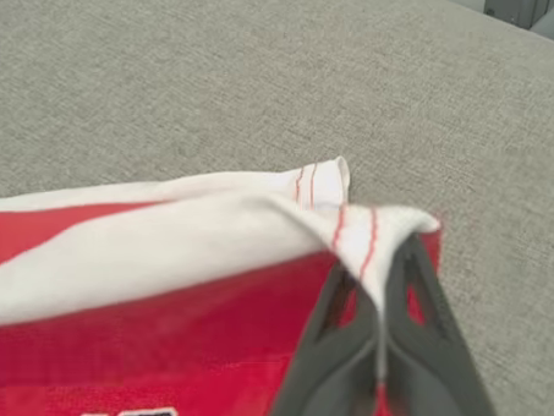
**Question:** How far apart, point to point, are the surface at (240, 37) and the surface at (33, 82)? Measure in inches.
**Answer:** 3.4

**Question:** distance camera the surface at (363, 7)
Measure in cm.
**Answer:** 28.3

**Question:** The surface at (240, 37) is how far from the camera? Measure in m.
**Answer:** 0.271

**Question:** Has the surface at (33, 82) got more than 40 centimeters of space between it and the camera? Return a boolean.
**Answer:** false

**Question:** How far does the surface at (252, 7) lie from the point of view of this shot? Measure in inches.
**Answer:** 11.2

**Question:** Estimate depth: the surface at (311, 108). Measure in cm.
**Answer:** 24.0

